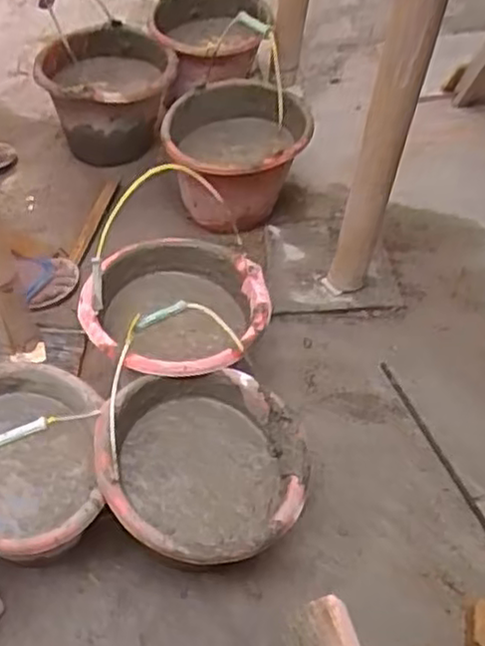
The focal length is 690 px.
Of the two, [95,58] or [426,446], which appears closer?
[426,446]

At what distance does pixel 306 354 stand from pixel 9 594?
27.11 inches

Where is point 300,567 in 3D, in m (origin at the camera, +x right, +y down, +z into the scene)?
(0.087, 0.377, 1.033)

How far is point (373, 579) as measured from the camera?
1.046m

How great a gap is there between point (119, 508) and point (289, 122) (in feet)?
3.464

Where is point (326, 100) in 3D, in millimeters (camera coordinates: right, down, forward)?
(198, -570, 2041)

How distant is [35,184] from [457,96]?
1075 mm

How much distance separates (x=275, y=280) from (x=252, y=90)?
1.344 ft

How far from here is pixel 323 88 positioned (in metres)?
2.081

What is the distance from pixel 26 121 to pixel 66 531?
4.609 ft

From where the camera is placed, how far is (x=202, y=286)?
1.242 meters

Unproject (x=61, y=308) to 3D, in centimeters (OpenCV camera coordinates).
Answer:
(-37.6, -2.7, 139.7)

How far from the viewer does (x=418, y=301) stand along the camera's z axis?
1461mm

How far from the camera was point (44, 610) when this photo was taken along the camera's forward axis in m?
0.960

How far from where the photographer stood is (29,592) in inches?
38.28

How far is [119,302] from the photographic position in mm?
1270

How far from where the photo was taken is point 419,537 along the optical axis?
1105mm

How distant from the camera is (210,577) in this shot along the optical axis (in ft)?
3.305

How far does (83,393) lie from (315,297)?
1.981ft
